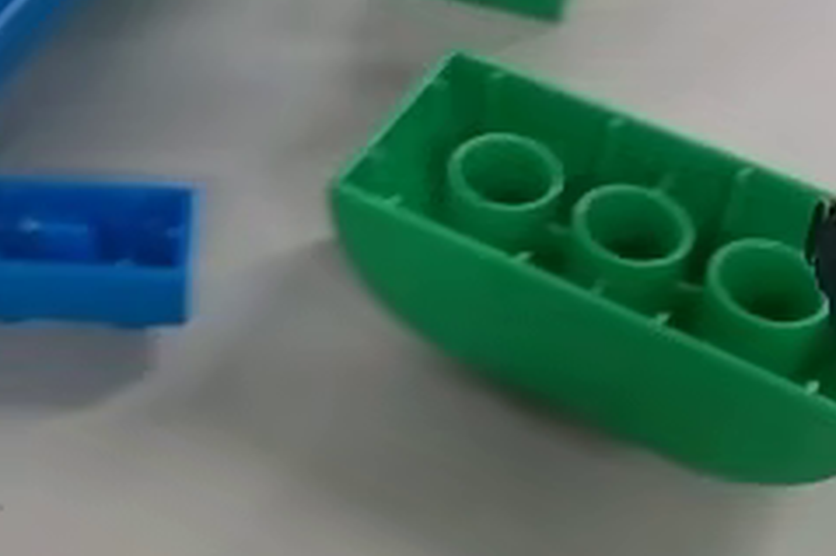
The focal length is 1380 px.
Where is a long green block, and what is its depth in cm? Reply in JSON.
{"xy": [606, 305], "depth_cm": 14.8}
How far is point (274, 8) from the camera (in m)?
0.222
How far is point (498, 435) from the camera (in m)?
0.157
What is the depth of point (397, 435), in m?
0.157
